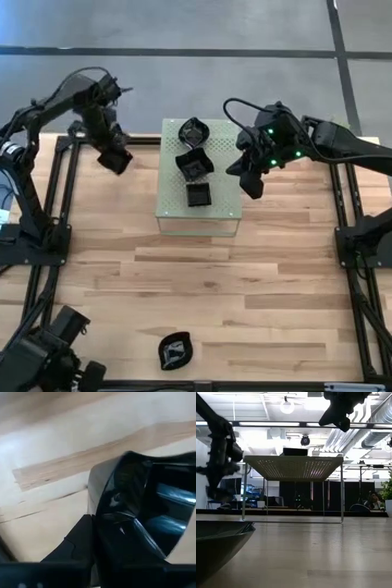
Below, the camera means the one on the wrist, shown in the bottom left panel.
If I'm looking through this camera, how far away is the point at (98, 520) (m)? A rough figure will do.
Roughly 0.10 metres from the viewpoint.
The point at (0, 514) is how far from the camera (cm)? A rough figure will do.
Depth: 19 centimetres.
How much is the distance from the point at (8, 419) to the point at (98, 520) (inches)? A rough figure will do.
They're about 5 inches apart.
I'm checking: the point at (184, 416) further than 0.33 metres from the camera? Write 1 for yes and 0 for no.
0
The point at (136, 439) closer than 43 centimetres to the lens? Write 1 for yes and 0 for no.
1
